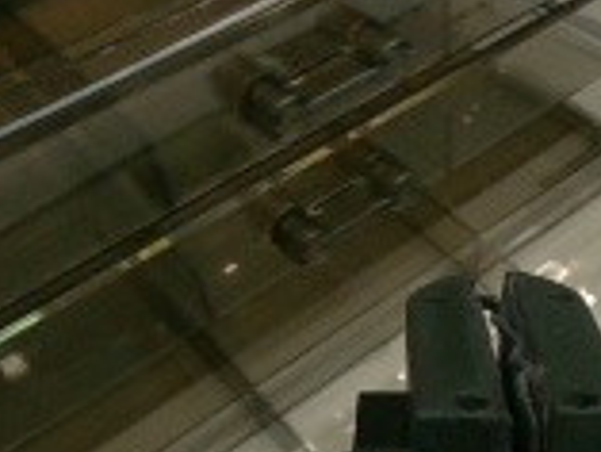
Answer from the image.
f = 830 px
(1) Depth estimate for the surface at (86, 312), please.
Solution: around 16.3 centimeters
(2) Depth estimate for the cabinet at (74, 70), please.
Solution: around 14.5 centimeters
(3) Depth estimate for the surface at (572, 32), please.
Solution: around 21.1 centimeters
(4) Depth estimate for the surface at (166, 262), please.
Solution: around 16.9 centimeters
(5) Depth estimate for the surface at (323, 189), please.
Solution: around 18.4 centimeters
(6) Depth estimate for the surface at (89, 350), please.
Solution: around 16.8 centimeters
